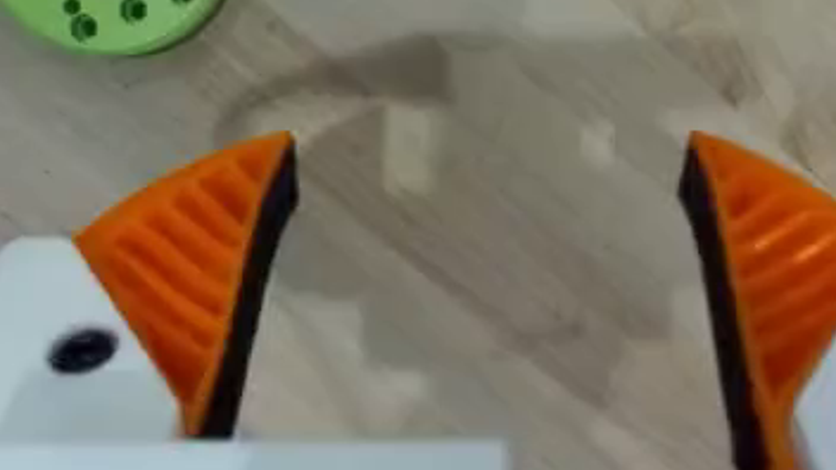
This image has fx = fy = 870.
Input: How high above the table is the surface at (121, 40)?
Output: 17 millimeters
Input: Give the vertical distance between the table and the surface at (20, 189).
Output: 0 millimeters
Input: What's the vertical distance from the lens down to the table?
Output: 360 millimeters
